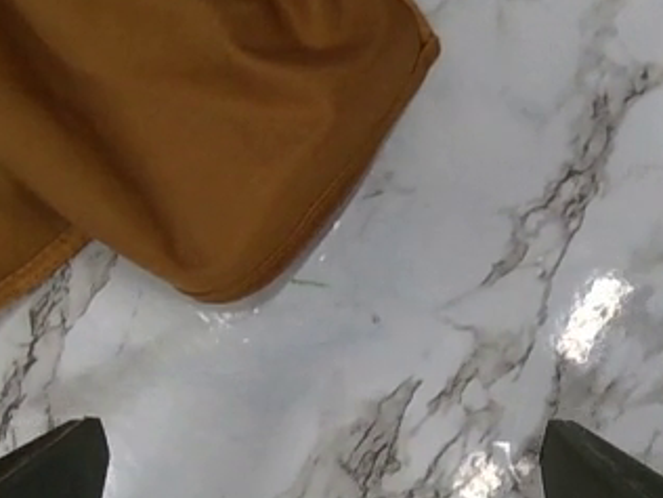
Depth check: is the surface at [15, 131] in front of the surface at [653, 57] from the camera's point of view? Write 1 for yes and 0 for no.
1
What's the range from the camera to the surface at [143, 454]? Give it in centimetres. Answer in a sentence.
As far as I can tell, the surface at [143, 454] is 26.4 cm from the camera.
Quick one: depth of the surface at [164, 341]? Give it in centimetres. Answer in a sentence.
The image puts the surface at [164, 341] at a depth of 27.1 cm.
